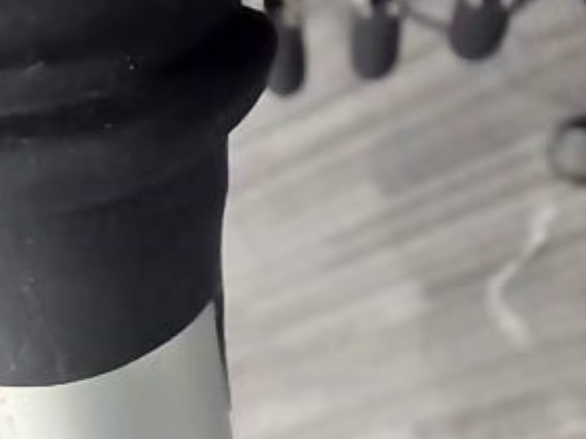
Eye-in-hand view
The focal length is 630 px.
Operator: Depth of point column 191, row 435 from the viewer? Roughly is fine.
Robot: Somewhere near 0.08 metres.
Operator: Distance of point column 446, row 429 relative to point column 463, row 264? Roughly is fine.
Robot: Looks like 0.14 metres.
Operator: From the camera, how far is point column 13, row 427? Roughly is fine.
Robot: Looks like 0.07 metres.
